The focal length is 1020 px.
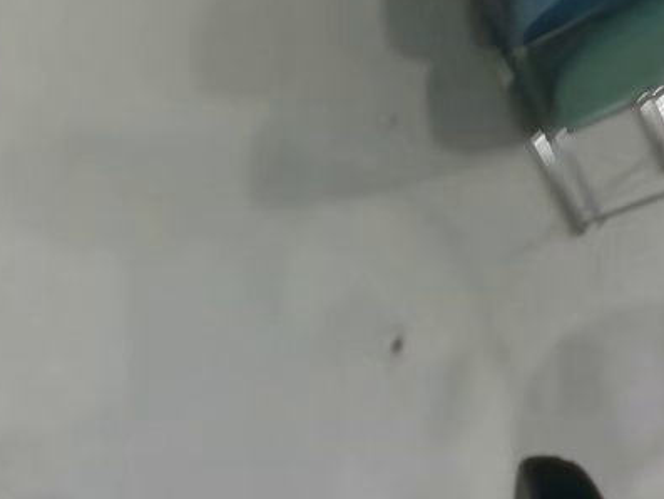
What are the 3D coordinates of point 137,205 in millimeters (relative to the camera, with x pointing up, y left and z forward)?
(12, 52, 276)

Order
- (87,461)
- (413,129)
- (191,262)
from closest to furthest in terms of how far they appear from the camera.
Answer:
(87,461) < (191,262) < (413,129)

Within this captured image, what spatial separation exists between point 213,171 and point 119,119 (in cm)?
3.1

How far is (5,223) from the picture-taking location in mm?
250

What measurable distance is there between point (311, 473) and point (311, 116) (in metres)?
0.11

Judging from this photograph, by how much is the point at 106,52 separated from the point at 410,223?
0.382 ft

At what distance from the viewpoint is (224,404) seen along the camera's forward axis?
0.28 m

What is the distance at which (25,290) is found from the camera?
24.9 cm

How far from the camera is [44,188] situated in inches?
10.21

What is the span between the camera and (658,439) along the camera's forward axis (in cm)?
40.7

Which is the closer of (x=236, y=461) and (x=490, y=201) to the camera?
(x=236, y=461)

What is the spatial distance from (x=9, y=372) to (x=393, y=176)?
0.15m

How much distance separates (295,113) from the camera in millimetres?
323

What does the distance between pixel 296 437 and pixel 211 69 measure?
111mm

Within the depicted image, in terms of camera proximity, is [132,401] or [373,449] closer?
[132,401]

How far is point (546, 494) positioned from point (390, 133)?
24.2cm

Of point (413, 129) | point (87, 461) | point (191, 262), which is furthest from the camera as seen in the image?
point (413, 129)

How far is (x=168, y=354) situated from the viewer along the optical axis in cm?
27.0

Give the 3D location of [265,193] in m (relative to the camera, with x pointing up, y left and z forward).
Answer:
(0.017, 0.020, 0.307)

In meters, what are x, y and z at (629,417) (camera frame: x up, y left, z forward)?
(-0.066, -0.116, 0.399)

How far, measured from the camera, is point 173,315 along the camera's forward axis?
27.4cm

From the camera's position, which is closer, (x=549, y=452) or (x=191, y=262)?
(x=191, y=262)

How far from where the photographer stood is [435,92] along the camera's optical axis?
1.215 ft
